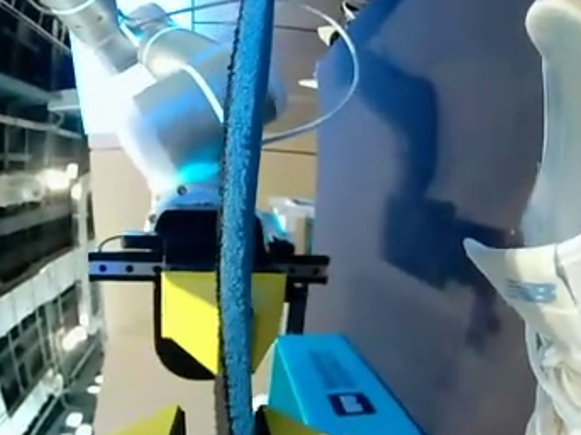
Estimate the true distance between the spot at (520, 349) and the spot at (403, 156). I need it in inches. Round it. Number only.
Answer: 13
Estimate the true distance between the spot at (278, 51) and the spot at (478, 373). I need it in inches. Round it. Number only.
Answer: 80
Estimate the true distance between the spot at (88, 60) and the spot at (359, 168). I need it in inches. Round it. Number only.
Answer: 63
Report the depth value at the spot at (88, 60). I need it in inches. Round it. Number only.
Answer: 60
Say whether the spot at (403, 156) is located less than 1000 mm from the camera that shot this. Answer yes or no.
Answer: Yes
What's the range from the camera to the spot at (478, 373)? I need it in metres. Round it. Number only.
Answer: 0.30
